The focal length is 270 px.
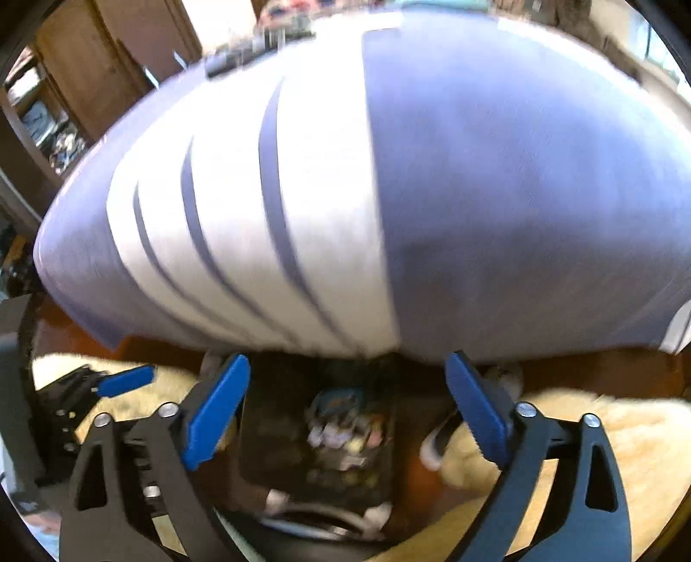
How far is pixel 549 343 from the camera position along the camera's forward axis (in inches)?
6.84

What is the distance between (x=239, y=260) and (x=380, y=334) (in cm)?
11.2

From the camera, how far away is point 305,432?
0.461 m

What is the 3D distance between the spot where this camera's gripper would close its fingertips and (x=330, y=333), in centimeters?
7.6

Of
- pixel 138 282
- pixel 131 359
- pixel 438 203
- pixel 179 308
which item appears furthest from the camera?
pixel 131 359

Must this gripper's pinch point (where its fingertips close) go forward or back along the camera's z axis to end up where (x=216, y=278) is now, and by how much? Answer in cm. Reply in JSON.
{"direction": "forward", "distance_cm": 2.4}

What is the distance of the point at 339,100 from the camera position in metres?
0.104

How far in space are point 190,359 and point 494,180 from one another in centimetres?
66.4

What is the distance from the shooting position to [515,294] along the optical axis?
0.125 m

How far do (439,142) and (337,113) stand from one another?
0.047 m

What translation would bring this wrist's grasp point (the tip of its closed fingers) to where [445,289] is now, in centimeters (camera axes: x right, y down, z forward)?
(5.1, -3.4, 0.2)

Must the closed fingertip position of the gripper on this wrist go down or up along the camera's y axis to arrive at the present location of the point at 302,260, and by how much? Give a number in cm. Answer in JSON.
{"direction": "up", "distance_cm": 4.9}

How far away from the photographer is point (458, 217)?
4.08 inches

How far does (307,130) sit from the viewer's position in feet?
0.351

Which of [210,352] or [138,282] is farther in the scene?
[210,352]

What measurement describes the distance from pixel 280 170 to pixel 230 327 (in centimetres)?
16.4

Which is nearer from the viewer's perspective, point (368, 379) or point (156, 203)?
point (156, 203)

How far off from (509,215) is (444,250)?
35 millimetres

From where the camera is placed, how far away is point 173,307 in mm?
201

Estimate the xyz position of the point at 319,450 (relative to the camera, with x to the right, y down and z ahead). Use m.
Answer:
(-0.049, 0.315, 0.440)

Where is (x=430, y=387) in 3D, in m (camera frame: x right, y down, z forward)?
(0.163, 0.195, 0.462)

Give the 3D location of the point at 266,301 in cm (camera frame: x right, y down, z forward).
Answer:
(-5.1, 1.0, 16.9)

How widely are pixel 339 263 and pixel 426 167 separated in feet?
0.197

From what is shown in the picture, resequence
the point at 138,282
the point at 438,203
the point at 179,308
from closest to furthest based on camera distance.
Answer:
the point at 438,203 → the point at 138,282 → the point at 179,308

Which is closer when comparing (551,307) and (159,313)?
(551,307)

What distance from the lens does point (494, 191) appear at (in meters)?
0.095

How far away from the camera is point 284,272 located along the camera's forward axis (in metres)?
0.139
